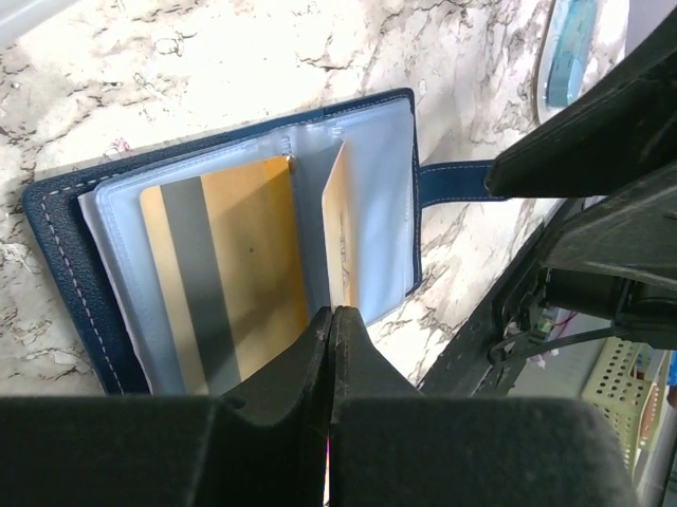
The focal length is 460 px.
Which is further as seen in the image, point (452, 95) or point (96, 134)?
point (452, 95)

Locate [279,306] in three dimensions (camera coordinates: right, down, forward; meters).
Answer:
(-0.021, 0.019, 0.166)

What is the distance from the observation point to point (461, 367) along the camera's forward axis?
326 mm

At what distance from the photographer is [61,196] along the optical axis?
0.111m

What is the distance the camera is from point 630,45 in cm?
50.4

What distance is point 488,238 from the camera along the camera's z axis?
1.033 feet

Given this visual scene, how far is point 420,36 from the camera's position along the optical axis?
0.695 ft

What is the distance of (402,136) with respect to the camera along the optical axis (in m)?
0.198

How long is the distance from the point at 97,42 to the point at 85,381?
90 mm

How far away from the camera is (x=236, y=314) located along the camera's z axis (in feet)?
0.497

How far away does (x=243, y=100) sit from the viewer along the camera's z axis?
149 mm

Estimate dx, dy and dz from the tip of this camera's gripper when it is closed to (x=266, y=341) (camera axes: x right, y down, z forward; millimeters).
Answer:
(-25, 11, 15)

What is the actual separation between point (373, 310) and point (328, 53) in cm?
11.1

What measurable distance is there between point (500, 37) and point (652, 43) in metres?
0.134

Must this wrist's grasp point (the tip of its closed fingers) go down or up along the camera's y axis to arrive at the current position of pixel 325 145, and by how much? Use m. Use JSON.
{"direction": "up", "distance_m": 0.059}

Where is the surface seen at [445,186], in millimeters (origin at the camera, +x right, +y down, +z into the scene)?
(56, -35, 236)

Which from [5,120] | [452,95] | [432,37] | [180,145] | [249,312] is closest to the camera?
[5,120]

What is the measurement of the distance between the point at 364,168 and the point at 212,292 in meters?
0.078

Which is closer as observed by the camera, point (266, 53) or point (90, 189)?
point (90, 189)

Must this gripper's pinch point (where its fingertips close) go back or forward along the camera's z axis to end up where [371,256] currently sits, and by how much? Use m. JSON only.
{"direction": "forward", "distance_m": 0.052}

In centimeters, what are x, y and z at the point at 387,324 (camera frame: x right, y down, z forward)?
(2.6, 3.8, 24.0)

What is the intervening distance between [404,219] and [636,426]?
618 millimetres

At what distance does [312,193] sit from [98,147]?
0.223ft

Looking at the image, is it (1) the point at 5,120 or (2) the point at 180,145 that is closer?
(1) the point at 5,120

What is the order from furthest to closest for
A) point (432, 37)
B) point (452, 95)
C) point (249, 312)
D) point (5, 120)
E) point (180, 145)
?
point (452, 95)
point (432, 37)
point (249, 312)
point (180, 145)
point (5, 120)

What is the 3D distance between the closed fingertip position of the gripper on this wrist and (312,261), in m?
0.028

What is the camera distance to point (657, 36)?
0.497 feet
